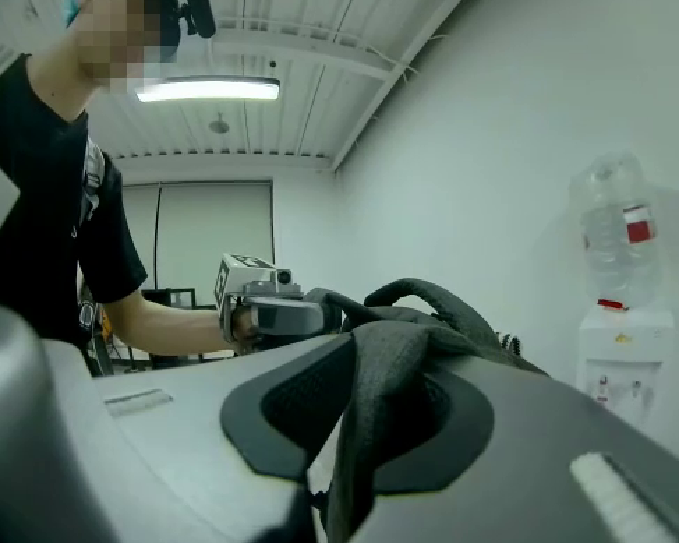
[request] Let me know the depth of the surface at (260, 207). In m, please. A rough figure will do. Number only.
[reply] 2.98
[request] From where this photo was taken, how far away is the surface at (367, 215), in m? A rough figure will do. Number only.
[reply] 2.37
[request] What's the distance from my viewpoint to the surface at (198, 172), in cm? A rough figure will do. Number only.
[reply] 256
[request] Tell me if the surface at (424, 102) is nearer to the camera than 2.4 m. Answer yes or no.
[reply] yes
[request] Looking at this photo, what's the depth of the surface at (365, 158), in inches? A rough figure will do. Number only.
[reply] 89
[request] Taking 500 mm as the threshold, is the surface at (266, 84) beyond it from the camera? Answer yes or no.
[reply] yes
